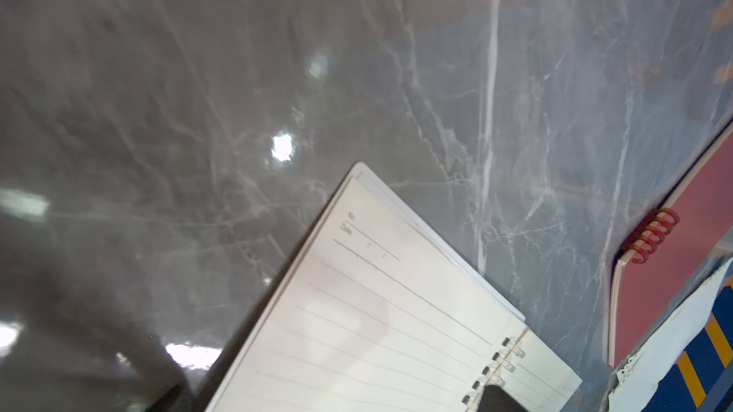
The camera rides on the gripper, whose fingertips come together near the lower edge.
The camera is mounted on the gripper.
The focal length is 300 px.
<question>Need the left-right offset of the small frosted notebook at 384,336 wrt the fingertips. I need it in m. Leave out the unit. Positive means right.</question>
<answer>0.020</answer>
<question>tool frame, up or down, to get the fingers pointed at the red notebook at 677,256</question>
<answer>down</answer>
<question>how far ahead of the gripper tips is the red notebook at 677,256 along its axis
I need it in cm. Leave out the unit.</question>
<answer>19.1</answer>
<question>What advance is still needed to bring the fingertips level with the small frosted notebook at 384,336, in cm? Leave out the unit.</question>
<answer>3.5</answer>
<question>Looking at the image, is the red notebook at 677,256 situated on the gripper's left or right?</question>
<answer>right</answer>
